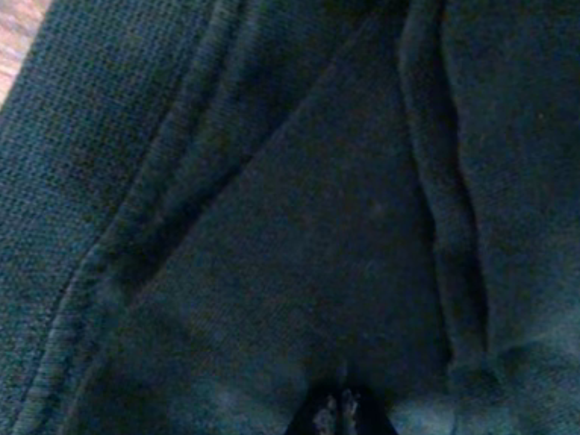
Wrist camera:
The point at (271, 220) lies at roughly 8.1 cm from the camera.
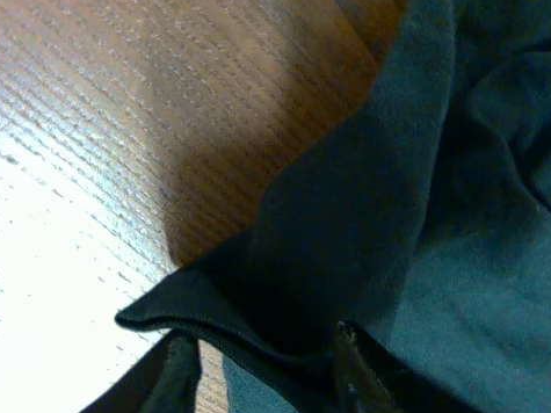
The point at (287, 46) lies at roughly 10.9 cm from the camera.
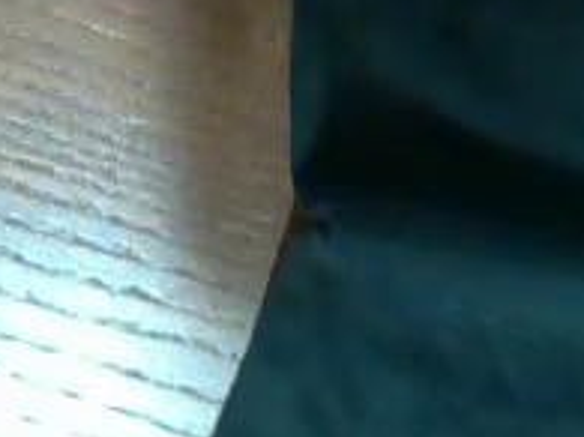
The point at (522, 178) lies at roughly 16.5 cm from the camera.
